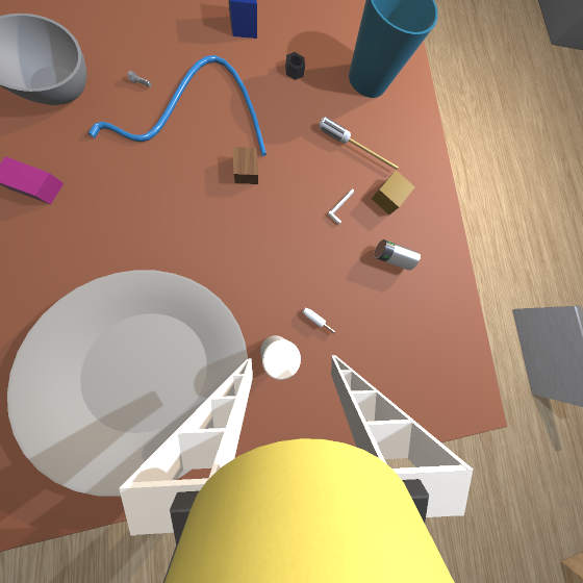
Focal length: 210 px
the plate at (118, 375) depth from viewpoint: 21.6 centimeters.
the battery at (397, 255) depth from viewpoint: 26.9 centimeters.
the cylinder at (280, 357) depth from viewpoint: 18.7 centimeters.
